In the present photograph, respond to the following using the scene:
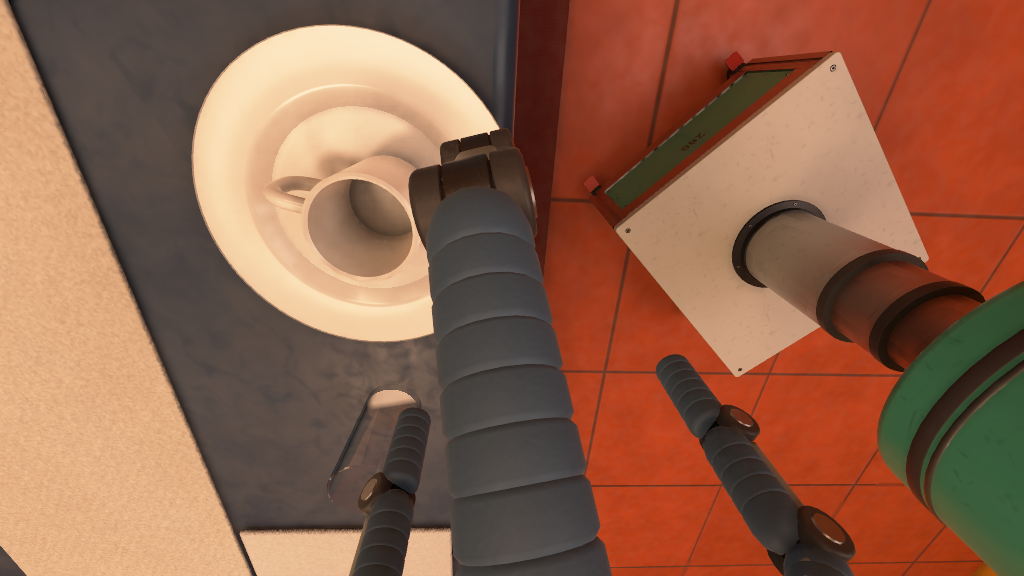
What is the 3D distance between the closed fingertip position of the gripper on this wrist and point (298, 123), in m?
0.264

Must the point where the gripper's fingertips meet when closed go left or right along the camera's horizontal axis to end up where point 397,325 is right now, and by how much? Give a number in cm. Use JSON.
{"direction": "left", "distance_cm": 11.6}

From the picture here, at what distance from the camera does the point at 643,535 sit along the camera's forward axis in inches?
72.65

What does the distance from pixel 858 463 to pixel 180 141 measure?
2.355 meters

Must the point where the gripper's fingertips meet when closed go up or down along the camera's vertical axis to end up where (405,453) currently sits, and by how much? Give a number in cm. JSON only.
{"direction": "down", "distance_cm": 5.0}

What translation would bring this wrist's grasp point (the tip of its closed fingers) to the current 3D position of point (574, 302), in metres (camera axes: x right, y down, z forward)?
(0.192, 0.027, 1.092)

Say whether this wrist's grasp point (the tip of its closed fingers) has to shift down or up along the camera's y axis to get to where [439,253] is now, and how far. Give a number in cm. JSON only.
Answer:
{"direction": "up", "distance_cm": 2.3}

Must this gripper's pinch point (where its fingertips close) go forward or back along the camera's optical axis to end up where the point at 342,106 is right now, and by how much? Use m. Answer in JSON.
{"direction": "forward", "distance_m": 0.132}

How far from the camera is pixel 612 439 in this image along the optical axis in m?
1.552

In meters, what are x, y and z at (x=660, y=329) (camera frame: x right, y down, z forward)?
(0.493, 0.138, 1.328)

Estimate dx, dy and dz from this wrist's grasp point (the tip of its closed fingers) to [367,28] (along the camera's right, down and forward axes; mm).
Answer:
(-105, -196, 98)

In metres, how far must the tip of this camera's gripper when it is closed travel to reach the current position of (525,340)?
0.130

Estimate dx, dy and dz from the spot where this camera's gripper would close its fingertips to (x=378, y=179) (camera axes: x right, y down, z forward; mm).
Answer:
(-90, -87, 76)

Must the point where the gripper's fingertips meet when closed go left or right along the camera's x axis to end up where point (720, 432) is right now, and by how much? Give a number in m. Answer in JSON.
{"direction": "right", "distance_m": 0.069}

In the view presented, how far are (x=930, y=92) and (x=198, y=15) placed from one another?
5.021 feet

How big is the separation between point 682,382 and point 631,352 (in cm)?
125.7

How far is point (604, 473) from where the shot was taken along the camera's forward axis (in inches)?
64.56

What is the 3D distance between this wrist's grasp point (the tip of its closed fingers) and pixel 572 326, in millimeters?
1153

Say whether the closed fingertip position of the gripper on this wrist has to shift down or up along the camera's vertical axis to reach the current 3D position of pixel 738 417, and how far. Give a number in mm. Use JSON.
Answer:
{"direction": "down", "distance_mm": 30}

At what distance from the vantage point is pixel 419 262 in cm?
36.9
